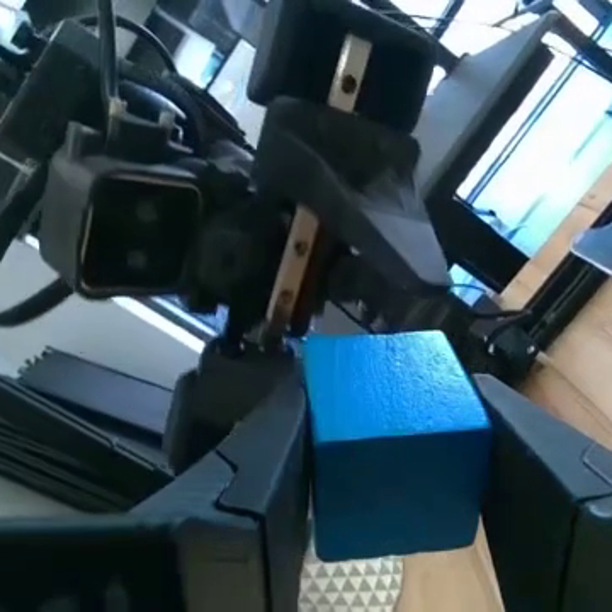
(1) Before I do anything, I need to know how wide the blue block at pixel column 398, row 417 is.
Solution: 1.1 inches.
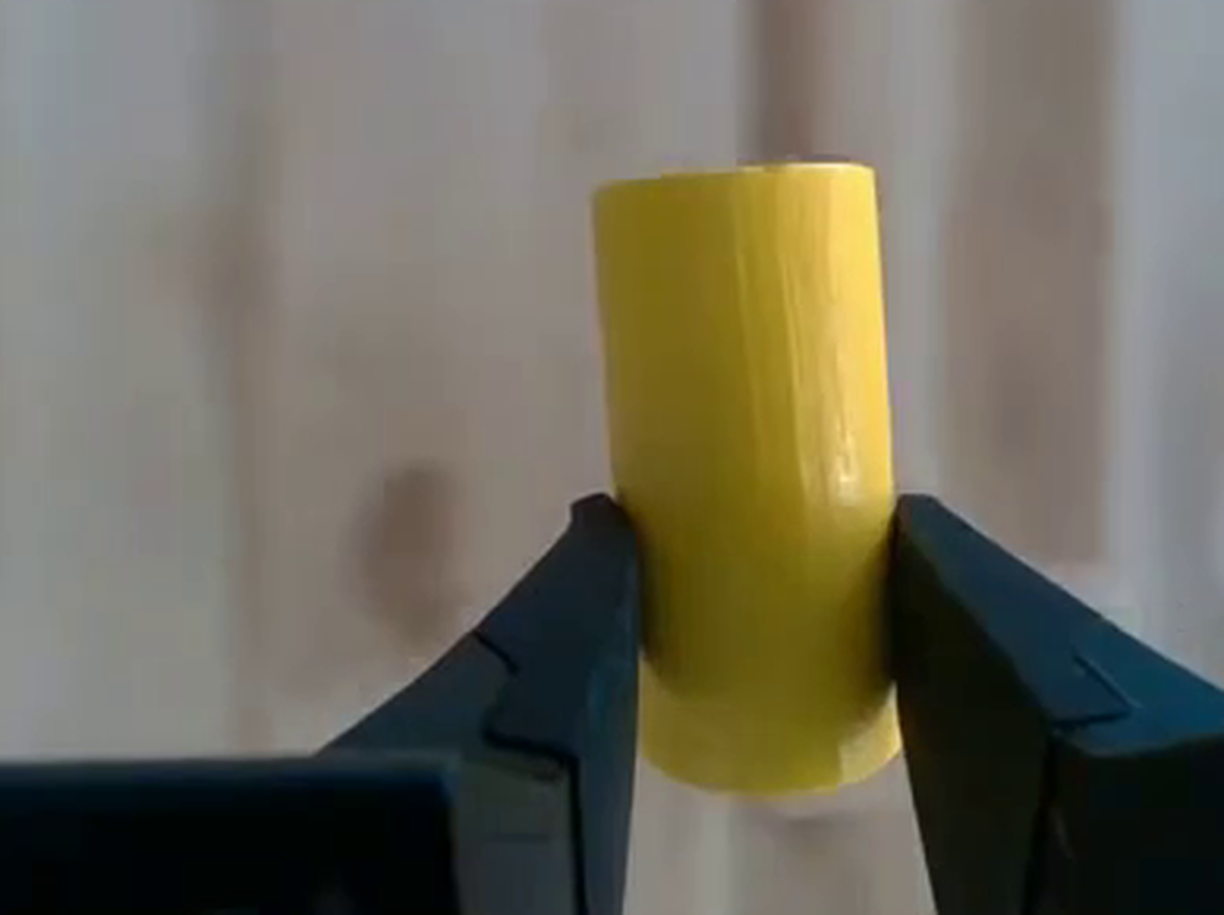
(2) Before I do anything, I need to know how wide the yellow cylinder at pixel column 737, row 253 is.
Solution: 1.0 inches.
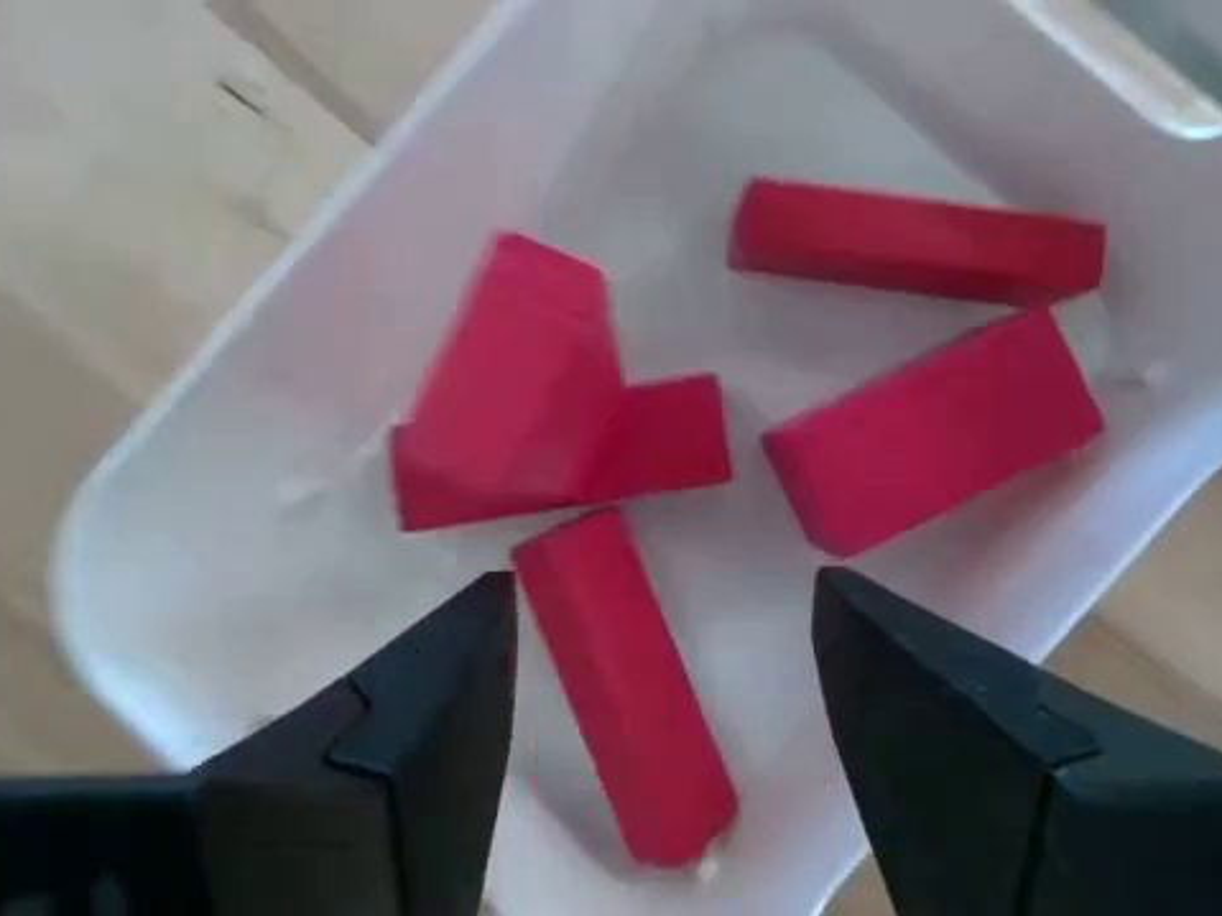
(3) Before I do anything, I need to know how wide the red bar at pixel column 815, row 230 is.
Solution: 0.8 inches.
